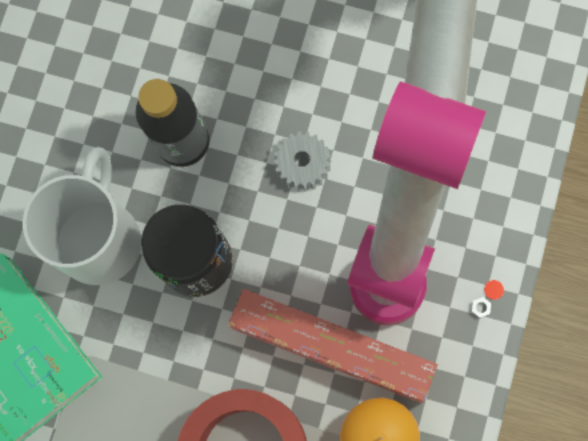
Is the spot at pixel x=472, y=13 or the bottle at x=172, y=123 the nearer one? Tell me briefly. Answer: Looks like the spot at pixel x=472, y=13.
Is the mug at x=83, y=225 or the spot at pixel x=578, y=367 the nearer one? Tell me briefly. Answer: Looks like the mug at x=83, y=225.
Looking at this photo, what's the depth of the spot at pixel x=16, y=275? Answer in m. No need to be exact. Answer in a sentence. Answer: It's roughly 1.02 m from the lens.
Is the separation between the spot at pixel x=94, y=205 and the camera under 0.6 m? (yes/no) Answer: No.
